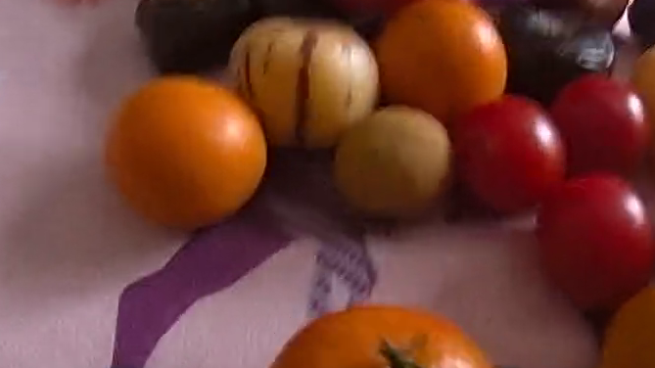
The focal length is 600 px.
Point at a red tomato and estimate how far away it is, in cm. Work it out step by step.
Position in the image: (509, 154)
Endpoints: (480, 105), (535, 204)
Size in pixels = sqrt((535 - 480)^2 + (204 - 105)^2) = 113 px
Real size ≈ 2.7 cm
Distance from the camera = focal length * real size / size in pixels = 600 * 2.7 / 113 = 14.3 cm
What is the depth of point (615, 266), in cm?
12.1
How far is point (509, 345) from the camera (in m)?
0.130
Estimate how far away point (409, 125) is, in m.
0.140
